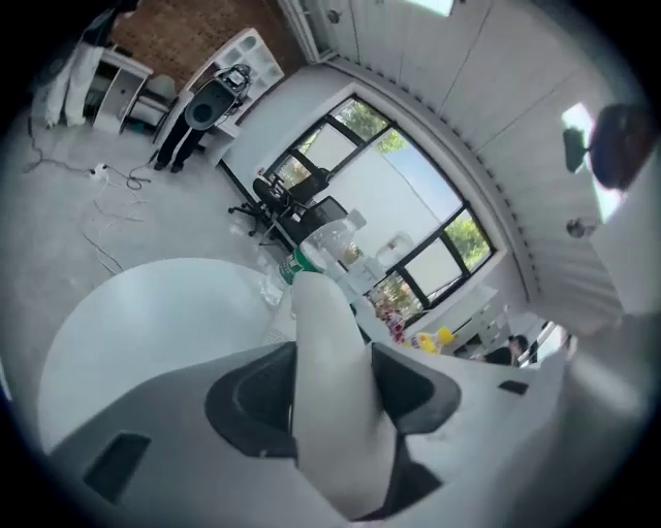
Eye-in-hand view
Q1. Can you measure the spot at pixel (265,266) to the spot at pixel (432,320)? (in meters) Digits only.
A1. 2.362

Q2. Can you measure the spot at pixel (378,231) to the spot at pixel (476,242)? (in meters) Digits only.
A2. 1.691

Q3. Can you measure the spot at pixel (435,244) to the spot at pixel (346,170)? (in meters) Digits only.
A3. 1.814

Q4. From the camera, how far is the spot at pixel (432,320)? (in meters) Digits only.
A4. 2.007

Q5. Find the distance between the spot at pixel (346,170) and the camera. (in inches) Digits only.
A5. 87.2

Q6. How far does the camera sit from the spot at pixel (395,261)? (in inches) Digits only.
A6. 71.4

